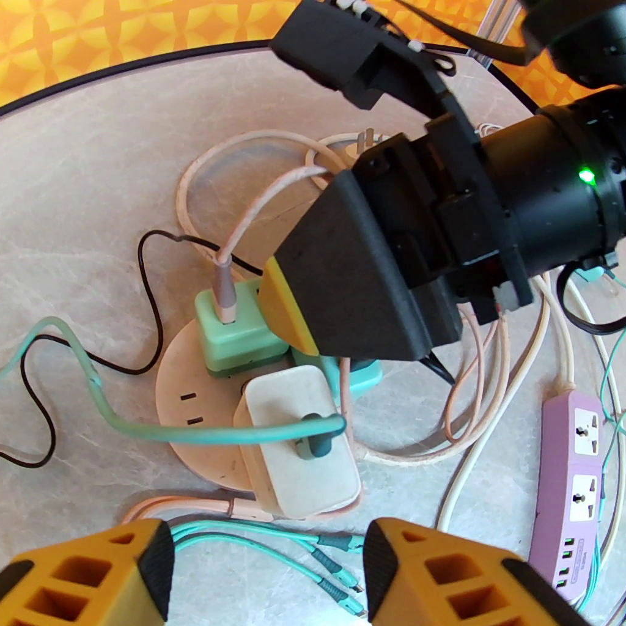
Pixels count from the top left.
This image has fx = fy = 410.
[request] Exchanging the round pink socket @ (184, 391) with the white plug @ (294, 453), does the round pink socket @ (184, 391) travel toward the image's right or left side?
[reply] Right
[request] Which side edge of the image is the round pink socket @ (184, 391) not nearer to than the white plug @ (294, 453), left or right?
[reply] Right
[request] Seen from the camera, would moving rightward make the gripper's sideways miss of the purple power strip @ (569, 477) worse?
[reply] No
